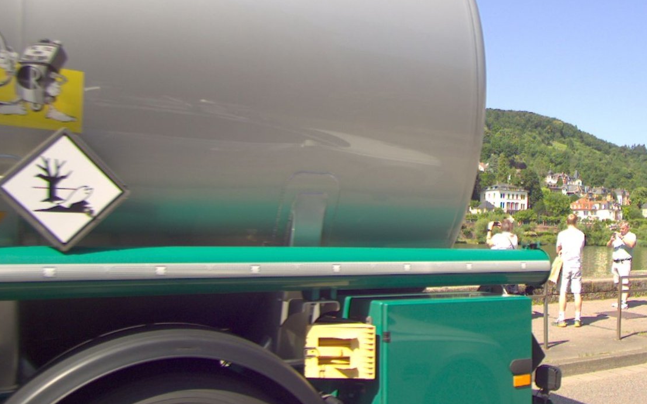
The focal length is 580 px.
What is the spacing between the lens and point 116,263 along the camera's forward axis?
1856 mm

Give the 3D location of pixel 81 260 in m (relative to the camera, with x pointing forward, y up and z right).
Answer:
(1.84, -0.18, -0.72)

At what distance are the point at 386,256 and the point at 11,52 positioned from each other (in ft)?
4.59

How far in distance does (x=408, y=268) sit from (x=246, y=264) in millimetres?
654

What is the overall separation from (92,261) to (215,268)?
0.37m

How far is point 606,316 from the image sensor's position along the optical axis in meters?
9.31

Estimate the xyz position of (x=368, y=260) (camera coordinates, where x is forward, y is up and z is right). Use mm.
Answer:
(2232, -222, 181)

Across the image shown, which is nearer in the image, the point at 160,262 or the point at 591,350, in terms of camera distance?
the point at 160,262

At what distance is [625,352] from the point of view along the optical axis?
22.9 ft

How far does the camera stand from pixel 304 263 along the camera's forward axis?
2.13 metres

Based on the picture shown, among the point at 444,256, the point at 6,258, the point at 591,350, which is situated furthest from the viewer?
the point at 591,350

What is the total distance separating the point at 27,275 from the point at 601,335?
7805 millimetres

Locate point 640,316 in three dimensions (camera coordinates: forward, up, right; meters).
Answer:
(9.25, -1.89, 5.45)

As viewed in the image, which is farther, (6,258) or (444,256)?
(444,256)

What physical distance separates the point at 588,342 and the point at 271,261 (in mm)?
6530

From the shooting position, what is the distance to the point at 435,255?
2.33m

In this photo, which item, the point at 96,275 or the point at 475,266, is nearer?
the point at 96,275

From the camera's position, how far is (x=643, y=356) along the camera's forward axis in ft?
23.0

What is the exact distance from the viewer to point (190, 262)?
6.38 ft

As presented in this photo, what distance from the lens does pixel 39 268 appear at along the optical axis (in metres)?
1.78

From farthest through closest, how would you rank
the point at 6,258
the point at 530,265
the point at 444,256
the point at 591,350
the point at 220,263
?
1. the point at 591,350
2. the point at 530,265
3. the point at 444,256
4. the point at 220,263
5. the point at 6,258

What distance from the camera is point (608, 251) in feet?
36.7

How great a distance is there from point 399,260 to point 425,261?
5.0 inches
